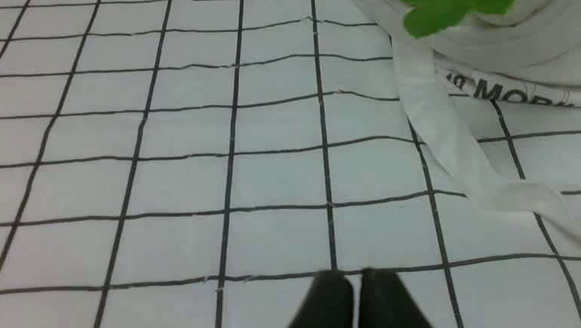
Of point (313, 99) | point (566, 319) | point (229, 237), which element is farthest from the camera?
point (313, 99)

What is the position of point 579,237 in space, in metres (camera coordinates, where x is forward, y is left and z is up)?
(0.297, -0.128, -0.033)

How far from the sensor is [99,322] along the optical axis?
0.28m

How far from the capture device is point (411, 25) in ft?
0.85

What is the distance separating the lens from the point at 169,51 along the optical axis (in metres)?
0.42

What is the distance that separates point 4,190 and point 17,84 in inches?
3.41

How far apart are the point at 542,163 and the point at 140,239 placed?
19.5cm

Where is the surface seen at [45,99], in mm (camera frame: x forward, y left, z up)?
(389, 134, 36)

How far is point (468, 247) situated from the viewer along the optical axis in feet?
0.97

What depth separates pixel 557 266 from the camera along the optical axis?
0.29 metres

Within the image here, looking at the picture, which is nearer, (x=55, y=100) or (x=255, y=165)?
(x=255, y=165)

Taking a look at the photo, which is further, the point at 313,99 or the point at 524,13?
the point at 313,99

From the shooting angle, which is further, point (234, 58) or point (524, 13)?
point (234, 58)

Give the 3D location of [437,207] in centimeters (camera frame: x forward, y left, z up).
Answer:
(31.5, -6.8, -2.0)

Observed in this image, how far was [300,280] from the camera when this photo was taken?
0.29 meters

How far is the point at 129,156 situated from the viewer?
35.3 centimetres

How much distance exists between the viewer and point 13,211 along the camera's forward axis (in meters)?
0.33

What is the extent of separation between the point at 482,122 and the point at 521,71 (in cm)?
3.4

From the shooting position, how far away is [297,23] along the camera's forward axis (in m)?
0.43

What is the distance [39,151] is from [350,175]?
15.8 centimetres

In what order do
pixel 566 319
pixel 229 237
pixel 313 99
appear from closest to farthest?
pixel 566 319 → pixel 229 237 → pixel 313 99

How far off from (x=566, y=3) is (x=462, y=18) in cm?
10.3

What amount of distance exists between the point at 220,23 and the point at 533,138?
0.21 metres
